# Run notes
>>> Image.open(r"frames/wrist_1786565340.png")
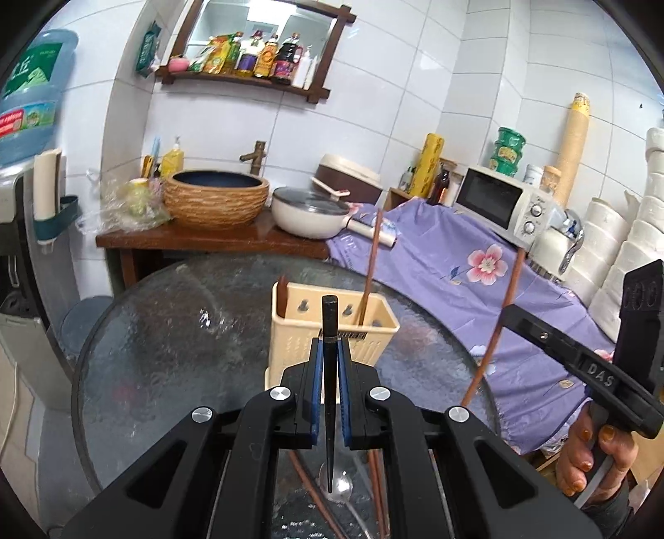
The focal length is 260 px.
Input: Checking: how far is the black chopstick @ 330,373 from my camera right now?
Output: 12.1 centimeters
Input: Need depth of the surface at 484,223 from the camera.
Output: 90.7 centimeters
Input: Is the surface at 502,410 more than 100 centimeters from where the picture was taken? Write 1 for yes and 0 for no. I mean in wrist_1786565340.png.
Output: 0
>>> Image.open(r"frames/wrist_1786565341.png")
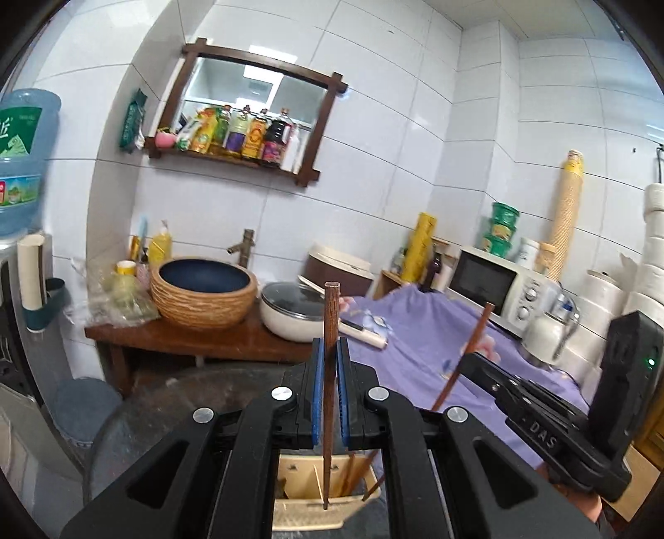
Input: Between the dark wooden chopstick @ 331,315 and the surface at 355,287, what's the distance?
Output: 94.1 centimeters
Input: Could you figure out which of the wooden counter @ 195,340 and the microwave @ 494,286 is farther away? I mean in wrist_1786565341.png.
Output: the microwave
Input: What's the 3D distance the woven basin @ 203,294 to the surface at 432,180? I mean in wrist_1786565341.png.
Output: 131.0 centimeters
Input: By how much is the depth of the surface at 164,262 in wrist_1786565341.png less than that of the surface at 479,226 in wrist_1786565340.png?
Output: 12.2 centimeters
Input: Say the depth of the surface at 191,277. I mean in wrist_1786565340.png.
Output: 51.2 centimeters
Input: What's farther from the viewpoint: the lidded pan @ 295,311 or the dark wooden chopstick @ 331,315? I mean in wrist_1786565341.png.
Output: the lidded pan
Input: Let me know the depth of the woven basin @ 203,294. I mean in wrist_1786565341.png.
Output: 65.0 centimeters
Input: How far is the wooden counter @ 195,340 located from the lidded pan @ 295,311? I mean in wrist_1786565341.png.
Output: 32.4 centimeters
